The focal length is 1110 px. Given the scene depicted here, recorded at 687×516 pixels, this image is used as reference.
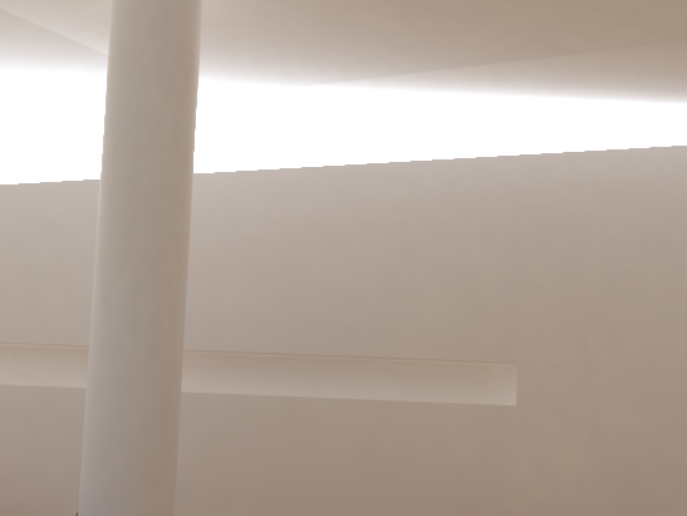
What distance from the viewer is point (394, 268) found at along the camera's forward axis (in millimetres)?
6829

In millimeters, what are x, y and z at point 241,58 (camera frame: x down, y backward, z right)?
(-1126, -6380, -578)

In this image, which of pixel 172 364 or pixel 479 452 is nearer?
pixel 172 364

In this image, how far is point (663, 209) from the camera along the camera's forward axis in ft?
22.6

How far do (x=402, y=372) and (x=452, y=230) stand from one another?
93 centimetres

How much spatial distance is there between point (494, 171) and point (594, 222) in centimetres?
68

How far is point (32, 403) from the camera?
6.67 m

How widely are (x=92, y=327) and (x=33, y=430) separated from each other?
6.52ft

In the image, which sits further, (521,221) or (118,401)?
(521,221)

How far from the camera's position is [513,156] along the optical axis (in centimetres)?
696

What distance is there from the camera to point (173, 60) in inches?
202

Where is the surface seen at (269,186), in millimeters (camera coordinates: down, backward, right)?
(-440, -6928, -460)

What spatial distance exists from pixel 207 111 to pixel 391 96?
1180mm

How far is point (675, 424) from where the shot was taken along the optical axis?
21.8ft

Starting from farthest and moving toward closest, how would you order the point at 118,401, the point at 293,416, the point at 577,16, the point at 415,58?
the point at 293,416
the point at 415,58
the point at 577,16
the point at 118,401

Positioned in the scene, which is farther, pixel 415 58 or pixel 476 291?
pixel 476 291

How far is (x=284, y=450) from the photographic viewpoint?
6614 mm

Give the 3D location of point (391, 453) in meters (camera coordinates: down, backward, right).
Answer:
(1.17, -6.61, 0.29)

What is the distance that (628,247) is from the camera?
6849 mm

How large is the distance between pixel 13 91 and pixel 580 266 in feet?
12.1

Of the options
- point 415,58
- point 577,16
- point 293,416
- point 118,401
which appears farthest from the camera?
point 293,416

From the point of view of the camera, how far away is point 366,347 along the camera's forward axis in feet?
22.1

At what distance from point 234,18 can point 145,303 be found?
1.76 meters
